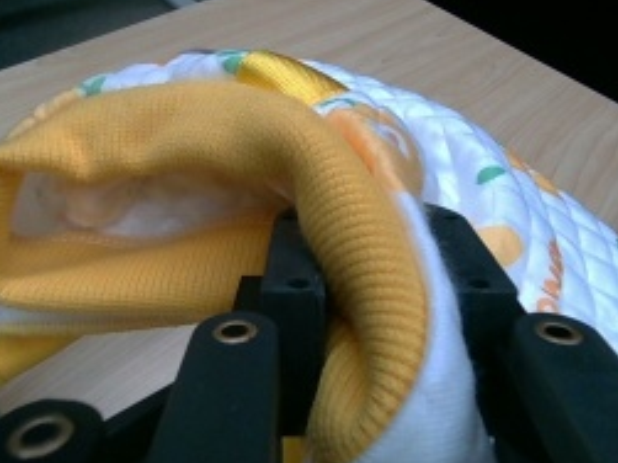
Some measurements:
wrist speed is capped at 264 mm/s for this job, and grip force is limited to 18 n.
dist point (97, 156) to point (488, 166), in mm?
94
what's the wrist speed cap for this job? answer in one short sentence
the wrist speed is capped at 264 mm/s.
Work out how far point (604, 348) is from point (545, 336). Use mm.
7
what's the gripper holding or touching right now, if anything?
a yellow ribbed band of cloth
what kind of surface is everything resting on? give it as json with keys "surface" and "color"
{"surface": "wood-grain tabletop", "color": "light brown"}
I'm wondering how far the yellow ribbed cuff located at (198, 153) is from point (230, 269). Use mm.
29
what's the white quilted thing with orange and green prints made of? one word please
fabric
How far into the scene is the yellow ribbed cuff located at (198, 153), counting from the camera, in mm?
96
